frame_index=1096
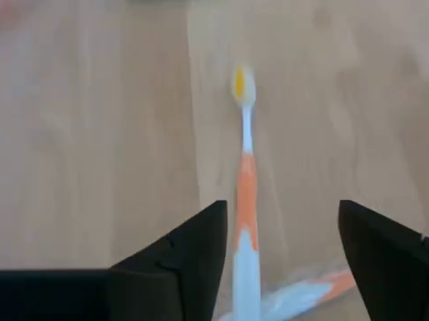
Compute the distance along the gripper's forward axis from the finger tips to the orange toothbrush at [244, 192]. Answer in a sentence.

Only counting the approach direction, the orange toothbrush at [244, 192] is forward of the fingertip plane by 5.7 centimeters.

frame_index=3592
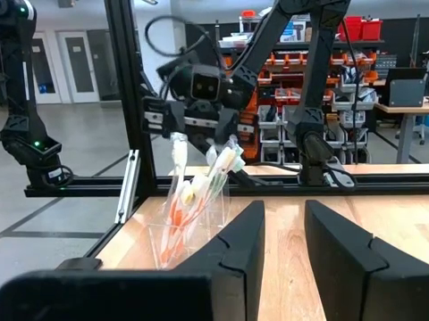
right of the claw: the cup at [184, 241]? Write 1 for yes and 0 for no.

0

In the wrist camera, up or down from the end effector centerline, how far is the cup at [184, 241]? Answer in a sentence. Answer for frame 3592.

On the wrist cam picture, the cup at [184, 241] is away from where the fingers aim, vertically, by 19.5 centimeters down.

